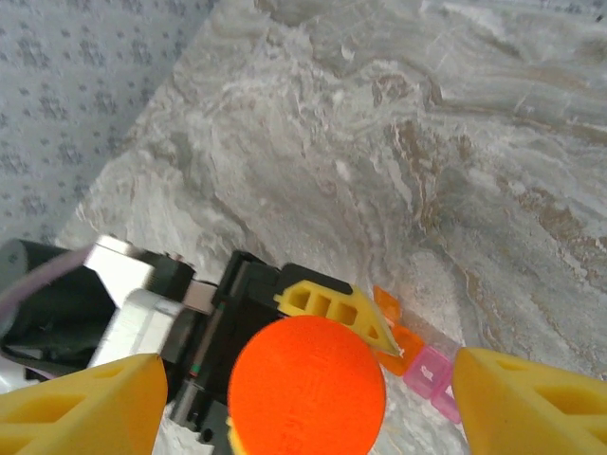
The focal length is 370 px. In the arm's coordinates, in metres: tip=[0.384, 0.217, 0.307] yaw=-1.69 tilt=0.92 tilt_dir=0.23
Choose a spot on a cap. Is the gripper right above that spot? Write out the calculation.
Cap: pixel (306, 384)
Spot straight below the gripper: (344, 371)
Offset right in the image: about -0.012 m
Offset up in the image: about -0.003 m
Image right, in the arm's axes = (cos(yaw), sin(yaw)) = (cos(-1.69), sin(-1.69)) = (-0.119, -0.993)
Image up, in the arm's axes = (-sin(yaw), cos(yaw)) = (0.993, -0.119)
Move = offset right * image right + offset up * image up = -0.012 * (-0.119, -0.993) + (-0.003) * (0.993, -0.119) = (-0.002, 0.012) m
Goal = tip + move = (0.384, 0.217) + (-0.002, 0.012) = (0.382, 0.229) m
Length of the move = sqrt((-0.002)^2 + 0.012^2) = 0.012 m
Lined up (within 0.02 m)? 0.012 < 0.02, so yes
